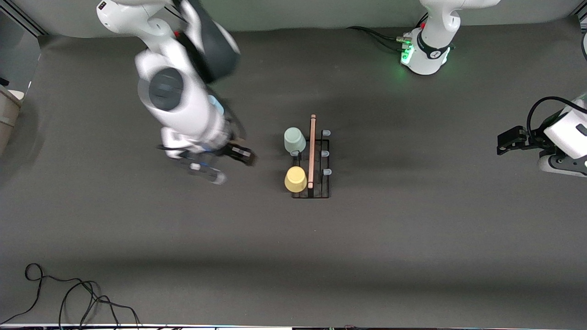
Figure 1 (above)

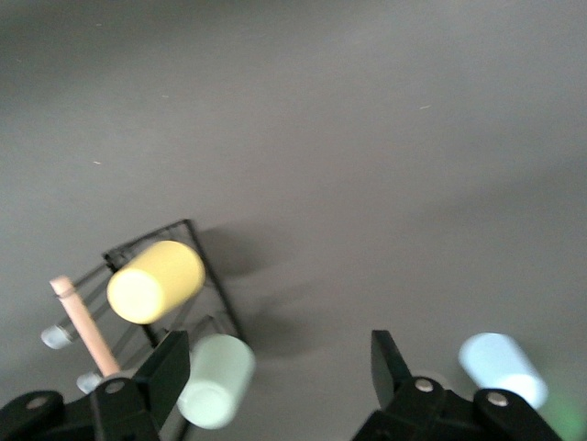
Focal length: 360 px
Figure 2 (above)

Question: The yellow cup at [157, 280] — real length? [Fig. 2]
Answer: I'd put the yellow cup at [157, 280] at 4.6 inches.

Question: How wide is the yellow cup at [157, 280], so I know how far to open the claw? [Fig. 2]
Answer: It's about 2.7 inches across.

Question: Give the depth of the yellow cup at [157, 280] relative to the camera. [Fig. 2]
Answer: It's roughly 13.7 inches from the lens.

